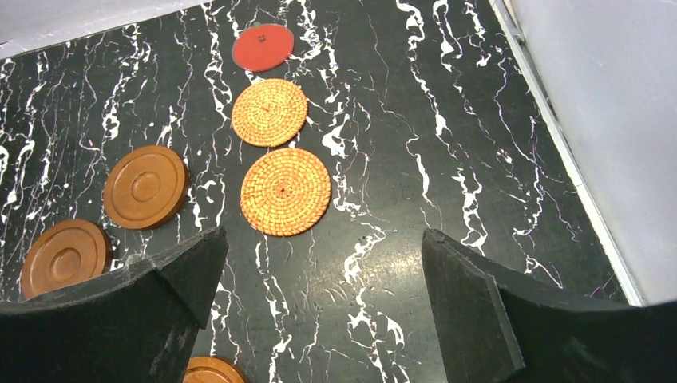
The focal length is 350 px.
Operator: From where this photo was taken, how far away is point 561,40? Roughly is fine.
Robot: 38cm
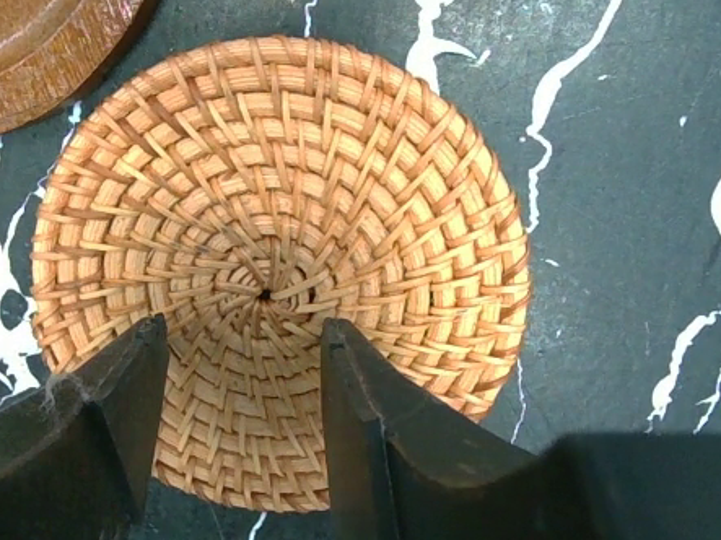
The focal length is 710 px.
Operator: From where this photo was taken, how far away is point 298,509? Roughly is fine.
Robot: 17cm
